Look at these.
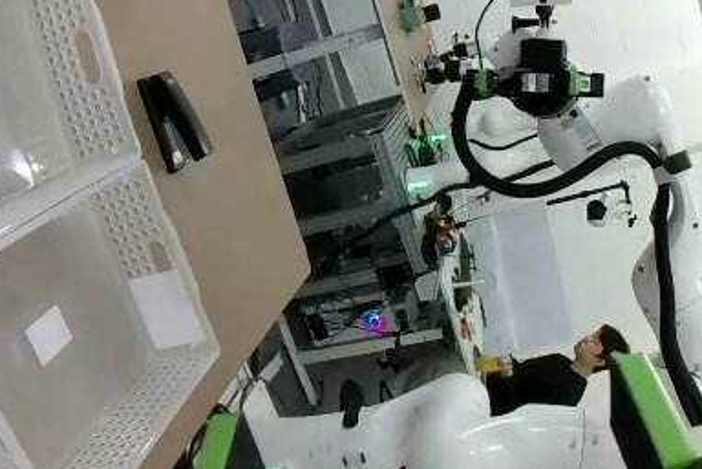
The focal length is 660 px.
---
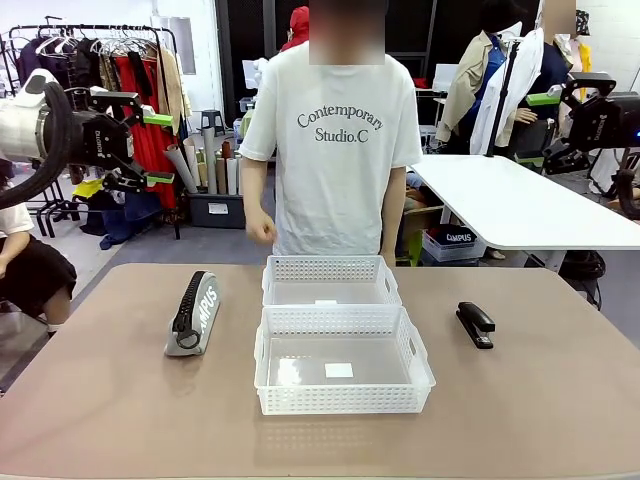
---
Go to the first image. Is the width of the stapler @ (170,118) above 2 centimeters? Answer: Yes
